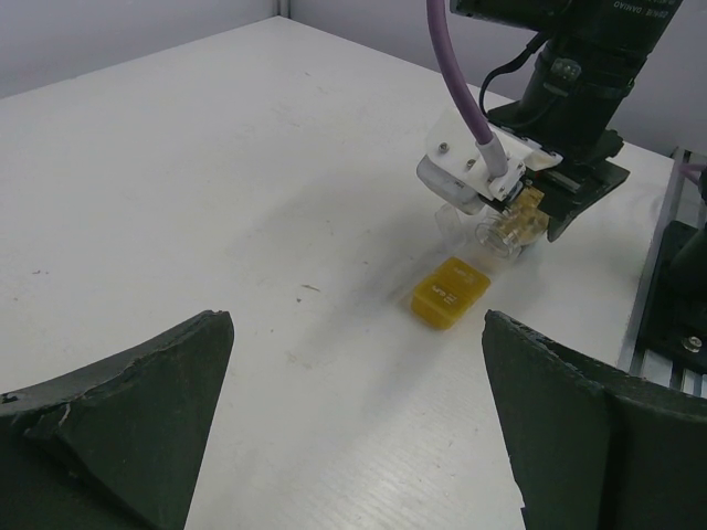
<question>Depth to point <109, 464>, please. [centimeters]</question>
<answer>It's roughly 8.0 centimeters from the lens.</answer>
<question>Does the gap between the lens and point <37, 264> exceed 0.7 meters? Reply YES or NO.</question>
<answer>NO</answer>
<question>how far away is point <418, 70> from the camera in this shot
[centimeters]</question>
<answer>68.5 centimeters from the camera.</answer>
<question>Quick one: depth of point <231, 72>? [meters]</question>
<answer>Estimated at 0.615 meters.</answer>
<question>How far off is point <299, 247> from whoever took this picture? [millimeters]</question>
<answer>Roughly 387 millimeters.</answer>
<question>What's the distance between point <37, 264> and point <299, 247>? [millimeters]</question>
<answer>Best guess: 212 millimeters.</answer>
